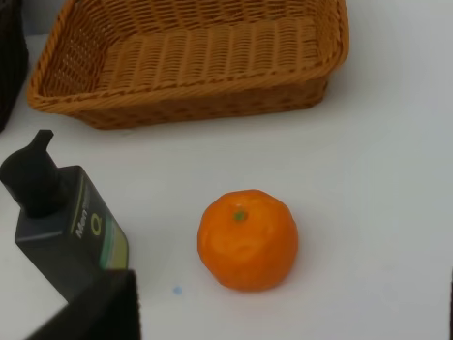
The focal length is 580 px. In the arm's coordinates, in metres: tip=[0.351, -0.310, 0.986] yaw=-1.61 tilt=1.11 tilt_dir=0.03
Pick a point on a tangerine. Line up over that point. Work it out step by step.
Tangerine: at (248, 238)
Where the gripper would land: below the picture
Offset right in the picture ~ -0.052 m
Offset up in the picture ~ 0.155 m
Picture right, in the arm's axes = (cos(yaw), sin(yaw)) = (cos(-1.61), sin(-1.61)) = (-0.039, -0.999)
Picture up, in the arm's axes = (-sin(yaw), cos(yaw)) = (0.999, -0.039)
Move = offset right * picture right + offset up * picture up = -0.052 * (-0.039, -0.999) + 0.155 * (0.999, -0.039) = (0.157, 0.046) m
Target = tip + move = (0.351, -0.310) + (0.157, 0.046) = (0.508, -0.264) m
Distance to move = sqrt(0.157**2 + 0.046**2) = 0.164 m
Lined up to begin with (within 0.02 m)? 0.164 >= 0.02, so no
